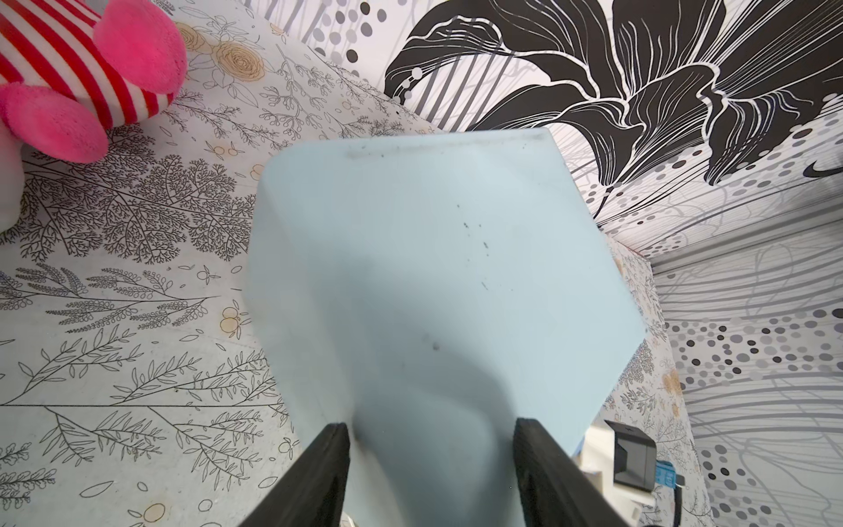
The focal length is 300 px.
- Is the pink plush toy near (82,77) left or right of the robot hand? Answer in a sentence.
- The pink plush toy near (82,77) lies to the gripper's left.
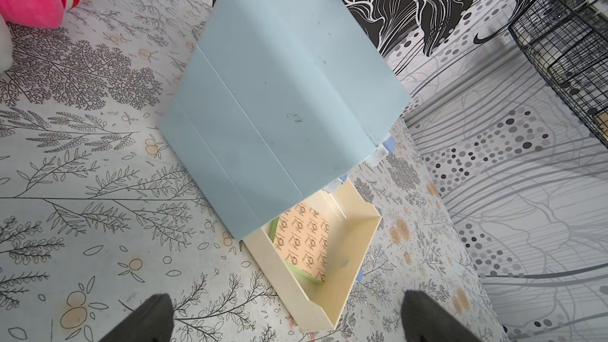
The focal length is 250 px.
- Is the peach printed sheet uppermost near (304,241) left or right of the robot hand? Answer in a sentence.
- The peach printed sheet uppermost near (304,241) lies to the gripper's right.
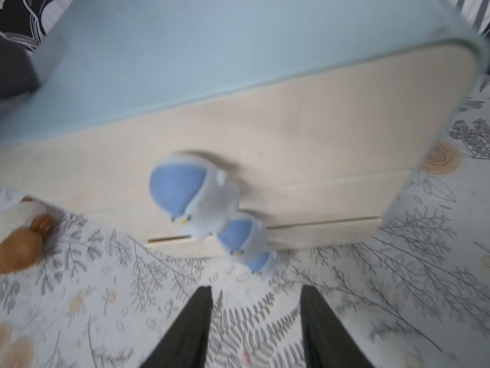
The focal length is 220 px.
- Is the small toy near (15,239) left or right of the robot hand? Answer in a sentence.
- The small toy near (15,239) lies to the gripper's left.
